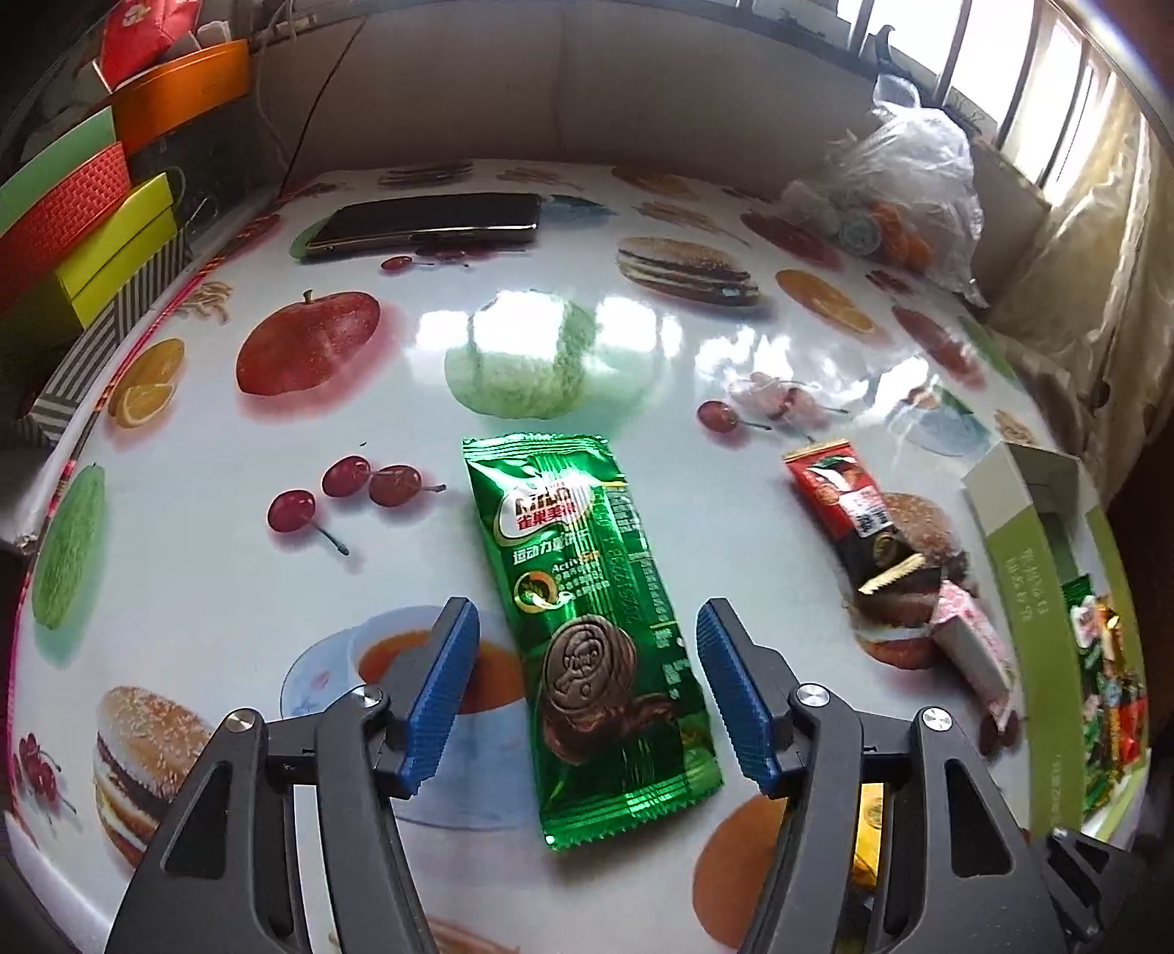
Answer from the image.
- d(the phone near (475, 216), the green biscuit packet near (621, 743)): 30.2 cm
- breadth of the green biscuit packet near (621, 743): 4.3 cm
